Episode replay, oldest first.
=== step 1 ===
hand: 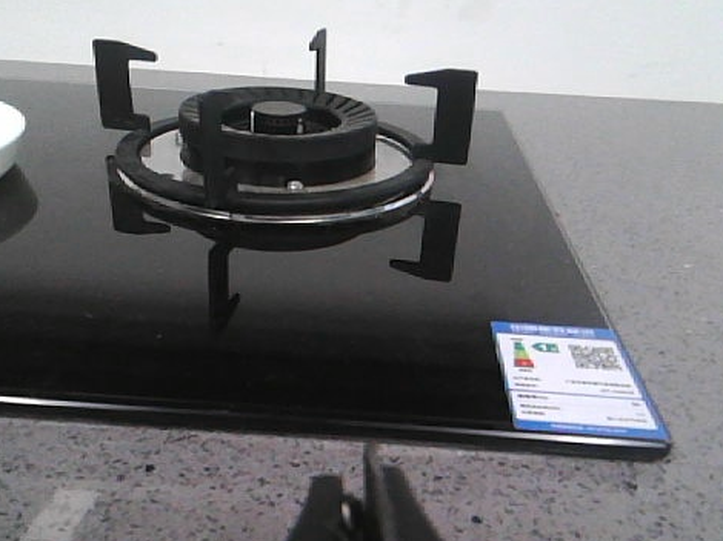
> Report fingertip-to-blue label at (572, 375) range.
about 6.3 in
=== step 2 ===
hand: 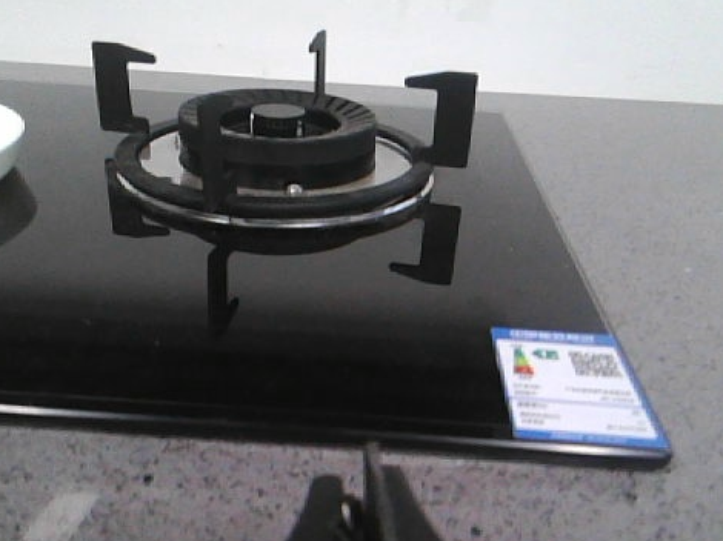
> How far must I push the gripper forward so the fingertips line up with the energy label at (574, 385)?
about 5.3 in
